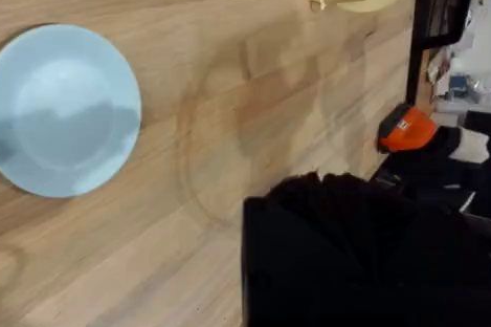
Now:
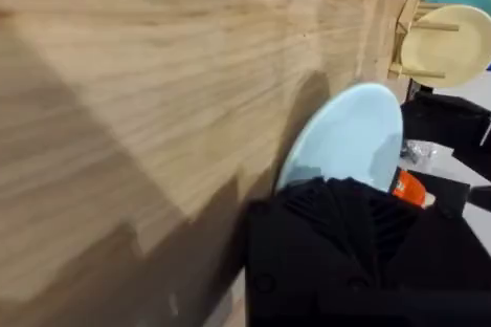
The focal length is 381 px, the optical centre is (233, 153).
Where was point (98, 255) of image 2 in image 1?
out of view
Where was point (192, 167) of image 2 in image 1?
out of view
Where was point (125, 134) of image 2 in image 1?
out of view
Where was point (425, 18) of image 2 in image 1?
out of view
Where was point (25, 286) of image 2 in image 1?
out of view
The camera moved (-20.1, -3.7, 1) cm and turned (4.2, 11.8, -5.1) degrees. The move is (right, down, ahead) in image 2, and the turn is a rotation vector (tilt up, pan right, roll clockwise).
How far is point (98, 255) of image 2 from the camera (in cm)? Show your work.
Same point in image 1: out of view, so can't triangulate
Depth: about 8.2 cm
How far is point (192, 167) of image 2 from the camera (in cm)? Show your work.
Same point in image 1: out of view, so can't triangulate
Depth: about 11.0 cm
